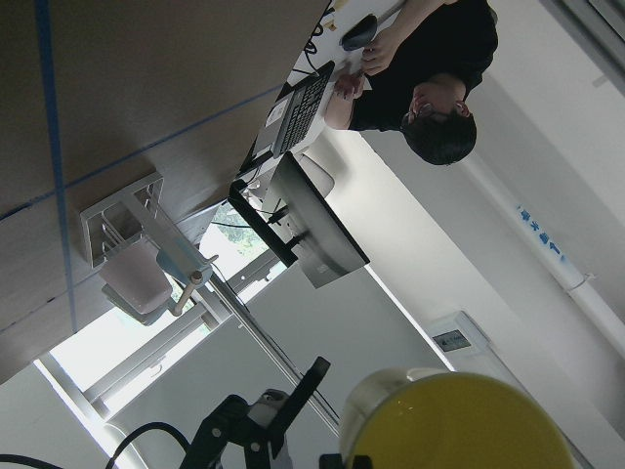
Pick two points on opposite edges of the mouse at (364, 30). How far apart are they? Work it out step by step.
Physical span: about 10.0 cm
Edge pixels: (344, 49), (376, 21)
Span in the image = sqrt((376 - 344)^2 + (49 - 21)^2) = 43 px
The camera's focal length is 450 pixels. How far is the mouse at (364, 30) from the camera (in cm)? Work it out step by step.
Depth = focal length * physical span / span in the image = 450 * 10.0 / 43 = 104.7 cm
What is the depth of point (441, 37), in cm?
137.2
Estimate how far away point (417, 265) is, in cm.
264.7
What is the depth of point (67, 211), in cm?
60.3
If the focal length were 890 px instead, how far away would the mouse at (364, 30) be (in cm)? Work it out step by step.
Depth = focal length * physical span / span in the image = 890 * 10.0 / 43 = 207.0 cm
